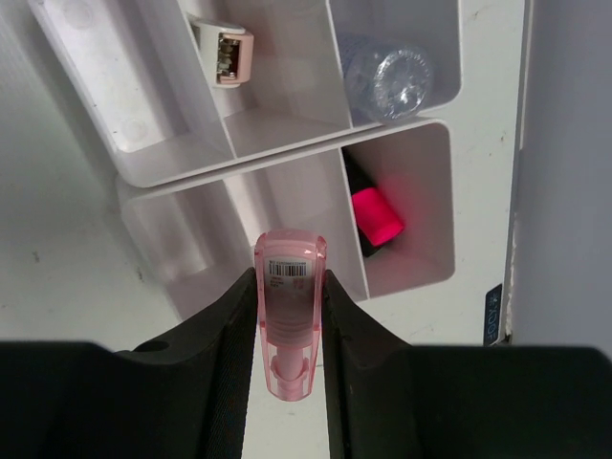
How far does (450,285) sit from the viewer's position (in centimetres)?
44.9

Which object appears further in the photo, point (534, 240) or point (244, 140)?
point (534, 240)

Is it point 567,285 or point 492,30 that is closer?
point 492,30

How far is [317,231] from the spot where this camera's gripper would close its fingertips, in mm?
91

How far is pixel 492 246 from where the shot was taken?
0.46m

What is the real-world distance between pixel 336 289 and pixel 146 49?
18.5 centimetres

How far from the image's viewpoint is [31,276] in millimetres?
228

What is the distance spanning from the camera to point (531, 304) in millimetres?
534

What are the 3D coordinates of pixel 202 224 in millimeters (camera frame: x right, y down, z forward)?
(-74, -8, 266)

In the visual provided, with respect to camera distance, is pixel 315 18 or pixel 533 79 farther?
pixel 533 79

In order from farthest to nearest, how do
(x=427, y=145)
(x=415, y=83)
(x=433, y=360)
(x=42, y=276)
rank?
(x=42, y=276)
(x=427, y=145)
(x=415, y=83)
(x=433, y=360)

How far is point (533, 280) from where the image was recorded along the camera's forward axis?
514 millimetres

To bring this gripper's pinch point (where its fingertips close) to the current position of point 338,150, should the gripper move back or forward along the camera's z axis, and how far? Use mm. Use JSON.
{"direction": "forward", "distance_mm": 24}

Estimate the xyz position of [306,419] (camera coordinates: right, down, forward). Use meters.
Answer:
(0.000, 0.201, 0.407)

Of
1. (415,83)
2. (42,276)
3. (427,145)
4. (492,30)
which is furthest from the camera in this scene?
(492,30)

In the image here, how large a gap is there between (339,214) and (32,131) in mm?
175

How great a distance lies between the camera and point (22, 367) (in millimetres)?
32

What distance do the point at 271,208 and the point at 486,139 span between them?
249 mm

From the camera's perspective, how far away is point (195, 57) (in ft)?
0.49

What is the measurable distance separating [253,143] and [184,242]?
114mm

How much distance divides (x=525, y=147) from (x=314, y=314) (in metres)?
0.41

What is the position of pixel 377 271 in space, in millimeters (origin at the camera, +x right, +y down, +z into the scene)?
(44, 22, 235)

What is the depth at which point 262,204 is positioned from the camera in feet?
0.93

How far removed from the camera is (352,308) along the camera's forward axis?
102 millimetres

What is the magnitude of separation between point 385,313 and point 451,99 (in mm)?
282

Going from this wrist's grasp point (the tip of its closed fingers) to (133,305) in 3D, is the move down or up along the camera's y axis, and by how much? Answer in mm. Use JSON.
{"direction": "down", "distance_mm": 34}

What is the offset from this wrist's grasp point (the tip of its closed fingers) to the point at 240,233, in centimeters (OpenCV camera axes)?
(-2.9, -1.7, 5.0)
